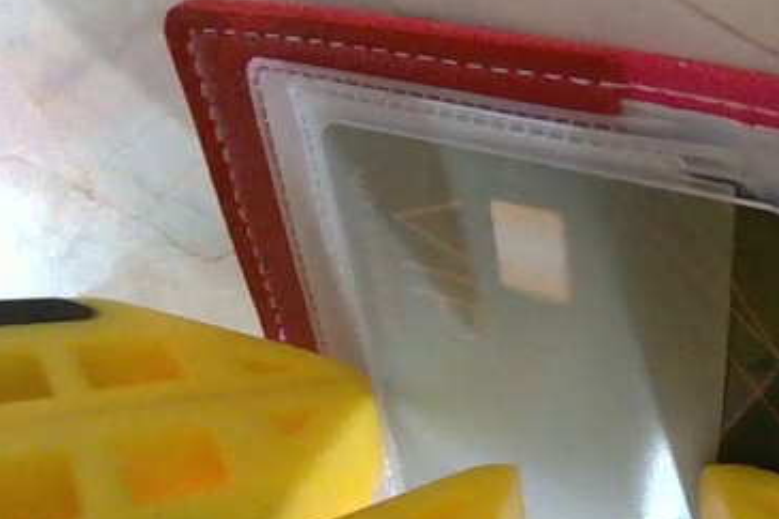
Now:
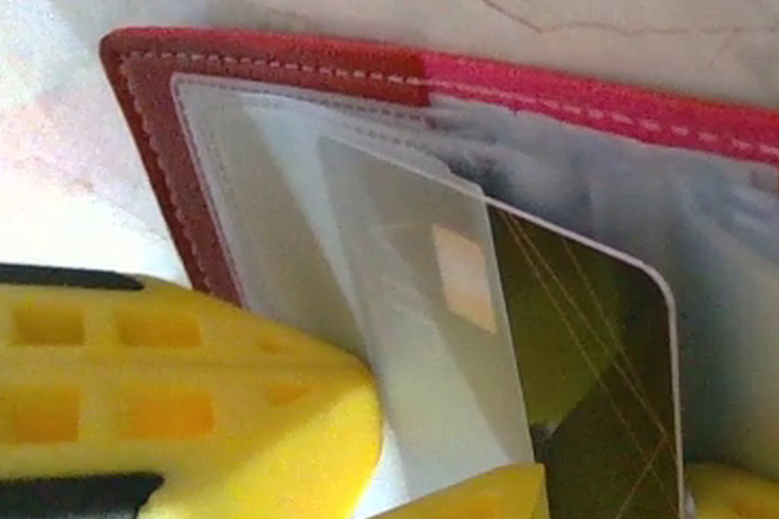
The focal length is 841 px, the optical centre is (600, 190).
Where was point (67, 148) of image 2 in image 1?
[65, 149]
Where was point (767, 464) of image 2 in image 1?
moved
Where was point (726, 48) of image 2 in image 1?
out of view
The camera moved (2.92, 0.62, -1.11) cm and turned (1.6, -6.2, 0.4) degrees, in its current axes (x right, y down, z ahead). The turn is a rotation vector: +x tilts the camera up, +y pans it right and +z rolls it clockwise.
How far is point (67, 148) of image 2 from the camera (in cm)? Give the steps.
Same point in image 1: (65, 149)
Lens distortion: small
Without the rotation = (65, 149) rotated by (-1.6, 6.2, -0.4) degrees = (185, 177)
Shift in x = 185 - 67 = 118 px
Pixels from centre = 185 - 600 = -415 px
Depth = (focal length * move right - pixels from centre * move ahead) / shift = (841 * 2.92 - (-415) * (-1.11)) / 118 = (2455.72 - 460.65) / 118 = 1995.07 / 118 = 16.9 cm
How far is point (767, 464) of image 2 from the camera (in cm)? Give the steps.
Same point in image 1: it moved, so can't triangulate
Estimated depth ~ 8.1 cm
